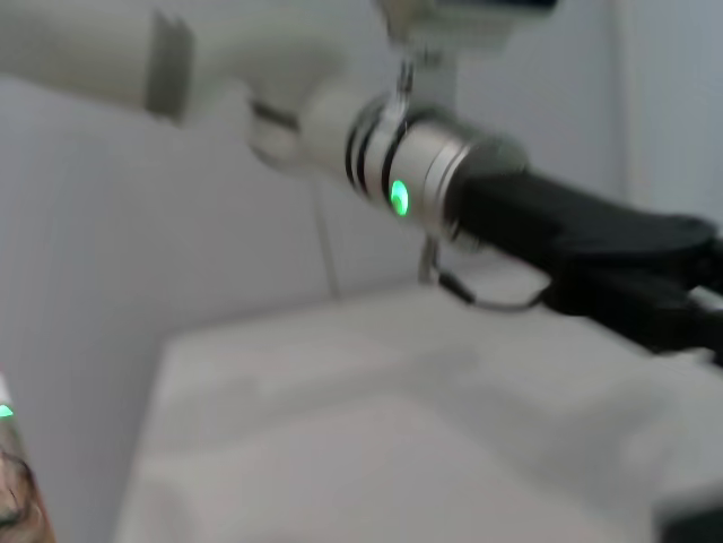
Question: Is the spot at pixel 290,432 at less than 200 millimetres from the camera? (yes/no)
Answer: no

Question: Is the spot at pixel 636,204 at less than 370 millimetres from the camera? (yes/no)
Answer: no

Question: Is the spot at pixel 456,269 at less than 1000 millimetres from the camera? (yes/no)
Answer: yes

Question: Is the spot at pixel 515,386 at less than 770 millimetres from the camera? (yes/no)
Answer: yes

